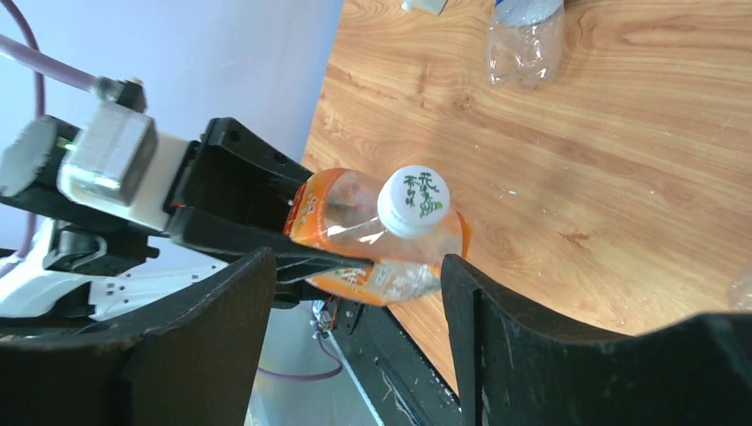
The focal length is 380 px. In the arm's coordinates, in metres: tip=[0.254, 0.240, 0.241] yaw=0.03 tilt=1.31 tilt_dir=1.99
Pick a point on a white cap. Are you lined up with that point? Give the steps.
White cap: at (413, 195)
Spot straight below the gripper: (624, 274)
Gap right in the picture ≈ 0.006 m (as if seen from straight overhead; perspective puts the point's pixel left of the landing spot)
Gap up in the picture ≈ 0.027 m
Picture right, in the arm's axes = (cos(yaw), sin(yaw)) = (cos(0.03), sin(0.03)) = (1.000, 0.030)
Picture up, in the arm's axes = (-sin(yaw), cos(yaw)) = (-0.030, 1.000)
Move = gap right × picture right + gap up × picture up = 0.006 × (1.000, 0.030) + 0.027 × (-0.030, 1.000) = (0.005, 0.027) m
New position = tip + move = (0.254, 0.240) + (0.005, 0.027) = (0.259, 0.267) m
Length of the move = √(0.005² + 0.027²) = 0.027 m
Lined up (within 0.02 m)? 0.027 ≥ 0.02, so no
